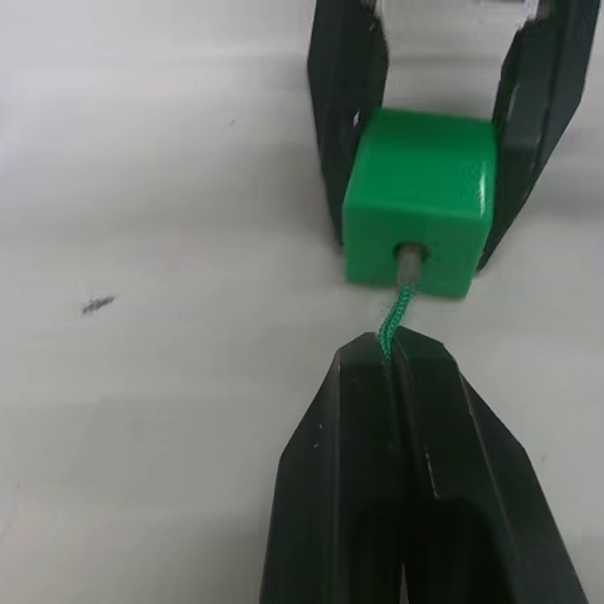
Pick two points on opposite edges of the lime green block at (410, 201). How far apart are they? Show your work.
Actual size ≈ 2.9 cm
Edge pixels: (346, 193), (492, 212)
Apparent size = √((492 − 346)² + (212 − 193)²) = 147 px
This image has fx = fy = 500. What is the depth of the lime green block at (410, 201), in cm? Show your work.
Distance = focal length × actual size / apparent size = 500 × 2.9 / 147 = 9.9 cm
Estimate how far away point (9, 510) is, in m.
0.091
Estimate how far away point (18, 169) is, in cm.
14.8
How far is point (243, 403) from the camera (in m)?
0.101
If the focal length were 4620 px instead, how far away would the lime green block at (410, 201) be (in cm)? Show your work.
Distance = focal length × actual size / apparent size = 4620 × 2.9 / 147 = 91.1 cm
